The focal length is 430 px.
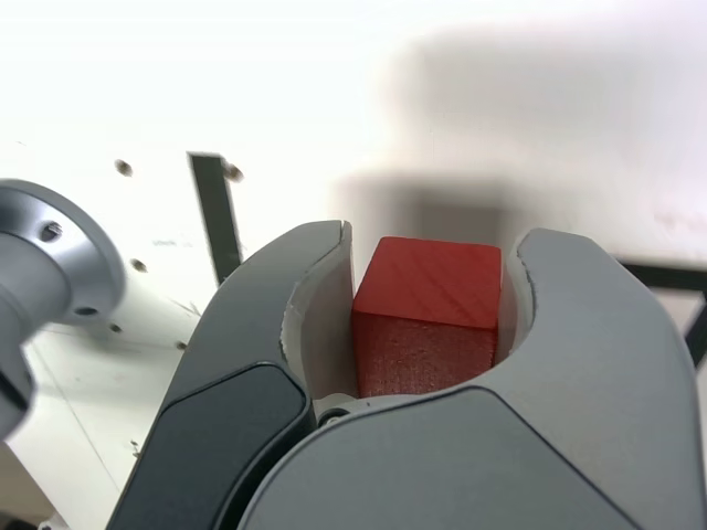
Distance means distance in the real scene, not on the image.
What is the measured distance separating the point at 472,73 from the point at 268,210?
0.121m

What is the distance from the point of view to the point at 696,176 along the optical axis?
18.7 cm

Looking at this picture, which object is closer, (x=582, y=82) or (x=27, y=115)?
(x=582, y=82)

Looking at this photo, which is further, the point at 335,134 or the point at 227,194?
the point at 227,194

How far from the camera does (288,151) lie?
0.701 feet

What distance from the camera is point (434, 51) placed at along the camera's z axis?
7.00 inches

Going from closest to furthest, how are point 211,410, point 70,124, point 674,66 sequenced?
point 211,410, point 674,66, point 70,124

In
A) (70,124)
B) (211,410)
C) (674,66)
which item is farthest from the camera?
(70,124)

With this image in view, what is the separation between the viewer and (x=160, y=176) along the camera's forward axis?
0.233m

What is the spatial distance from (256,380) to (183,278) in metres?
0.221

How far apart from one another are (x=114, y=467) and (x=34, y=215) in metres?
0.311

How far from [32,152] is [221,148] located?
0.375 feet

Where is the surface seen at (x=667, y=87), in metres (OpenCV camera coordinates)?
(0.127, -0.071, 0.171)

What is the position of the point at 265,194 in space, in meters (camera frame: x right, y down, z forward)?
(-0.045, -0.038, 0.229)

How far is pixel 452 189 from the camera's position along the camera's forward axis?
0.210 m

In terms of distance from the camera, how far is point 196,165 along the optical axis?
0.226 m

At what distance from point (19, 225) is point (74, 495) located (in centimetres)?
40.6

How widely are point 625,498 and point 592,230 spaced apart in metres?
0.189

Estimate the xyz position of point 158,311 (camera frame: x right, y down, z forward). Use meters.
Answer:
(-0.131, 0.032, 0.295)

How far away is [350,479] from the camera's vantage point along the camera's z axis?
0.053 meters

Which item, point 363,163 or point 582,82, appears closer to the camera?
point 582,82

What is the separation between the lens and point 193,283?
10.77 inches

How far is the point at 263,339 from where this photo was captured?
0.079 meters
